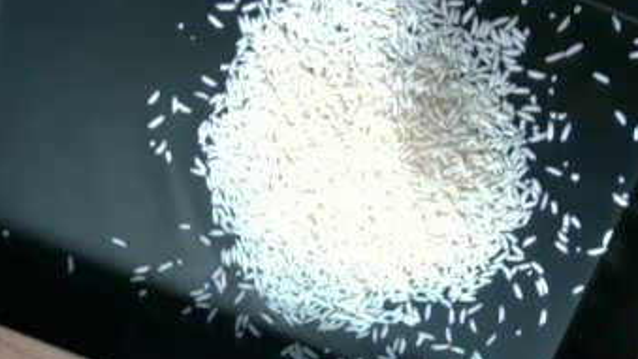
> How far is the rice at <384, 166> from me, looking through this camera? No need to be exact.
9 inches.
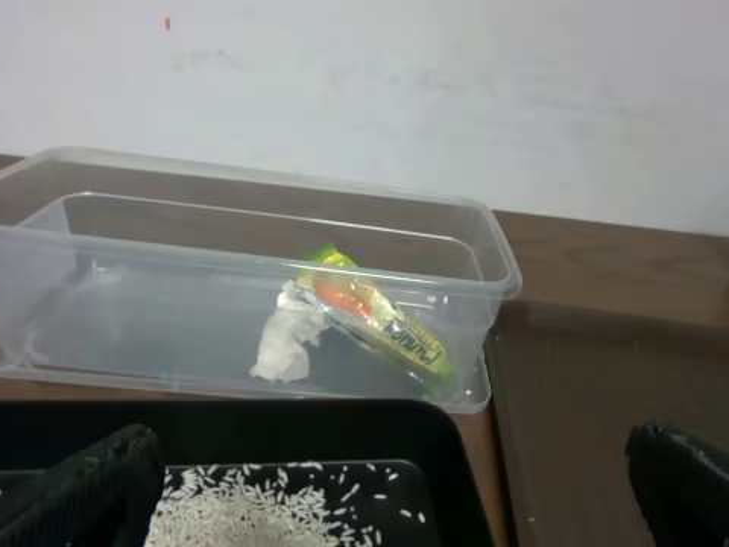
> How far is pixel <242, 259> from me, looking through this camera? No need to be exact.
10 inches.
